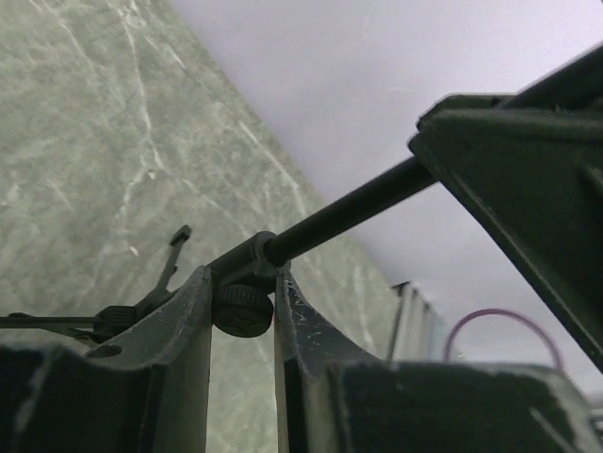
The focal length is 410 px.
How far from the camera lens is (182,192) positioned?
34.5 centimetres

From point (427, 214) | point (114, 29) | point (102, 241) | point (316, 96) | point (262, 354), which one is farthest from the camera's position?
point (427, 214)

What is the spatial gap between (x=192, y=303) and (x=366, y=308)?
0.41 meters

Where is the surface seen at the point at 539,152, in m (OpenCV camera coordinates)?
(0.052, -0.016, 0.095)

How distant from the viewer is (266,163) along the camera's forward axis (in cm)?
46.0

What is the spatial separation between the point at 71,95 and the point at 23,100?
38mm

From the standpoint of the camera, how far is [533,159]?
0.10 m

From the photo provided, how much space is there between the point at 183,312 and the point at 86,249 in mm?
196

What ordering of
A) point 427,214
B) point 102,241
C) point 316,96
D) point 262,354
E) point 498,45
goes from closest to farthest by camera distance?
1. point 102,241
2. point 262,354
3. point 498,45
4. point 316,96
5. point 427,214

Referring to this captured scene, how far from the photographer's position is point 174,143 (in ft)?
1.19

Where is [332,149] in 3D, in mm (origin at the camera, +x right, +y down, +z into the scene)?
(38, -98, 528)

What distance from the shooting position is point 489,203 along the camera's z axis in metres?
0.10

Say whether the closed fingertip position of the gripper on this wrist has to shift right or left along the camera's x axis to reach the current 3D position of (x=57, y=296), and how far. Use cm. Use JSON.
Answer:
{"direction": "left", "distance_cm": 12.7}

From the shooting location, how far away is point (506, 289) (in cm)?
55.3

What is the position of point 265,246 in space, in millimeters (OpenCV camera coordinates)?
(-13, 7, 143)

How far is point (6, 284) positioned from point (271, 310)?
0.17m

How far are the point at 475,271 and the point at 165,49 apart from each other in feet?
1.52

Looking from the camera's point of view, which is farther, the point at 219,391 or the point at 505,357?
the point at 505,357

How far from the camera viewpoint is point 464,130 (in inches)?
3.85

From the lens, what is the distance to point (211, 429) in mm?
273

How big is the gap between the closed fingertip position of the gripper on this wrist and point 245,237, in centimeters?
23.5

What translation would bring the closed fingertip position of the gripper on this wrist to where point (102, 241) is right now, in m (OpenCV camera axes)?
(-0.118, -0.008, 0.121)

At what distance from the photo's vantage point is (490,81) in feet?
1.43

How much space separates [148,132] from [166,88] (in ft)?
0.22

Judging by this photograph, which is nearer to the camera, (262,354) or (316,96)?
(262,354)

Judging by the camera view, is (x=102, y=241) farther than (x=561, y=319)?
Yes

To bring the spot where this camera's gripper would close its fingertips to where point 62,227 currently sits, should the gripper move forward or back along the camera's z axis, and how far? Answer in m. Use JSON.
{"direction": "forward", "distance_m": 0.103}
